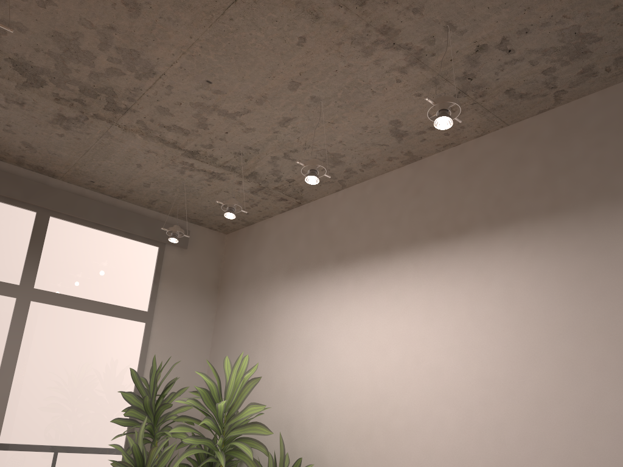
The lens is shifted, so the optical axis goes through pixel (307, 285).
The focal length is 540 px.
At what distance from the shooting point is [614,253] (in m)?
2.35

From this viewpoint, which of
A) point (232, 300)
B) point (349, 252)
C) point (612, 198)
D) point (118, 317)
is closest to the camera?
point (612, 198)

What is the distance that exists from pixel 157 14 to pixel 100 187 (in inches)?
91.5

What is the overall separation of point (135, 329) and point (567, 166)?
3.49 m

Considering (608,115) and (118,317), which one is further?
(118,317)

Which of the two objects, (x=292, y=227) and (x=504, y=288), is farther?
(x=292, y=227)

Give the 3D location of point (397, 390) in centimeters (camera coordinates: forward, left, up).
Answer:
(312, -52, -61)

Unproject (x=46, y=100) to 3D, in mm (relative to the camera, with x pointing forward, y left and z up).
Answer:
(3163, 1537, 1090)

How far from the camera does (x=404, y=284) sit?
129 inches

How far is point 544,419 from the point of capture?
7.94 ft

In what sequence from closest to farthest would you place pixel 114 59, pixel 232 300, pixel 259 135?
pixel 114 59 → pixel 259 135 → pixel 232 300

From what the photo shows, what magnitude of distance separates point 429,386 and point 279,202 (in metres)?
2.05

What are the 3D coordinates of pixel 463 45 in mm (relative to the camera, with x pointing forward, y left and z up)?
(2360, -688, 1057)

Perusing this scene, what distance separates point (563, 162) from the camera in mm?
2634

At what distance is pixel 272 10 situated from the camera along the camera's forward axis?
2269 millimetres

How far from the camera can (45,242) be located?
4.20 meters

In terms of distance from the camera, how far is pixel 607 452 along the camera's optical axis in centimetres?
219

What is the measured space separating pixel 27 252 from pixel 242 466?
7.64ft

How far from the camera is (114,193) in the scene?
177 inches

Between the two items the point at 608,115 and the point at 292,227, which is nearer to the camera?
the point at 608,115

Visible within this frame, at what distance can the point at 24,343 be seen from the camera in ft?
13.2

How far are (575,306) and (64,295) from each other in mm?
3612

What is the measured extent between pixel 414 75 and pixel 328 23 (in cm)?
52
